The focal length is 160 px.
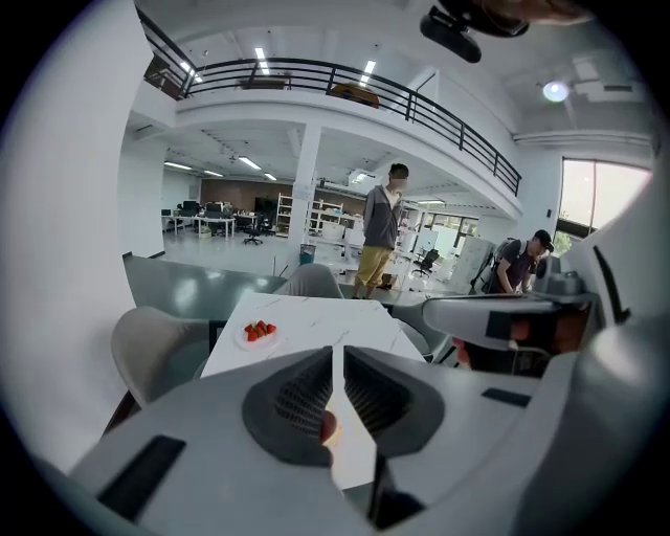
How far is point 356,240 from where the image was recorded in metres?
2.511

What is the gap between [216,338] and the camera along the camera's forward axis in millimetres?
598

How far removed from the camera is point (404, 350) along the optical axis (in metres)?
0.512

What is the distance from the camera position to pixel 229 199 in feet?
15.345

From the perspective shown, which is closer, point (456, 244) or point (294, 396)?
point (294, 396)

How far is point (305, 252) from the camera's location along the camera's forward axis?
2203 millimetres

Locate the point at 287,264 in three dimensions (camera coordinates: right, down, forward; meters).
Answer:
(-0.724, -0.051, 2.303)

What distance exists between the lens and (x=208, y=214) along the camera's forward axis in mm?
4120

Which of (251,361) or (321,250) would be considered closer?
(251,361)

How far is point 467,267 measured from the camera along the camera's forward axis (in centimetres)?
384.5

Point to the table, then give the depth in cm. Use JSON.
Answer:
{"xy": [305, 315], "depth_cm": 61.0}

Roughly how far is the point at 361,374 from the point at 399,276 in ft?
10.686

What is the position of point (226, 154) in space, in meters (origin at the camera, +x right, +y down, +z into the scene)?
(-2.811, -2.929, 3.063)

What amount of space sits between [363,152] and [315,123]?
1.356m

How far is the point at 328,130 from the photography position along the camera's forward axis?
1.799 m

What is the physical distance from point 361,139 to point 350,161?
1466 millimetres

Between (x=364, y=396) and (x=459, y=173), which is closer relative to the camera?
(x=364, y=396)

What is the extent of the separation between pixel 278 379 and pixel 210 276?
2862mm
